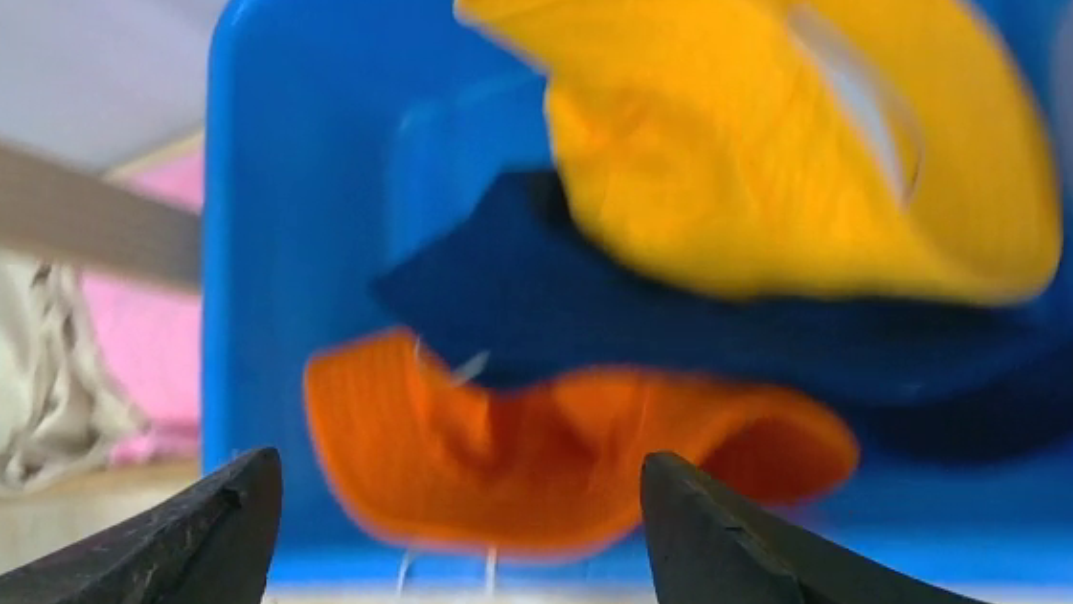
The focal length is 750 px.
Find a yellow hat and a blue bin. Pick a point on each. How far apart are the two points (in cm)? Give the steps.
Yellow hat: at (700, 29), depth ≈ 28.2 cm
Blue bin: at (363, 116), depth ≈ 45.7 cm
Gap in the image plane ≈ 15.7 cm
Depth gap = 45.7 − 28.2 = 17.5 cm
Distance = √(gap in the image plane² + depth gap²) = √(15.7² + 17.5²) = 23.5 cm
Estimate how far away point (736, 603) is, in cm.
9.7
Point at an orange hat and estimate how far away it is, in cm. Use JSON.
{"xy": [439, 463], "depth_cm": 35.4}
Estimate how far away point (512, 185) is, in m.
0.345
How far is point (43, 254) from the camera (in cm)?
33.1
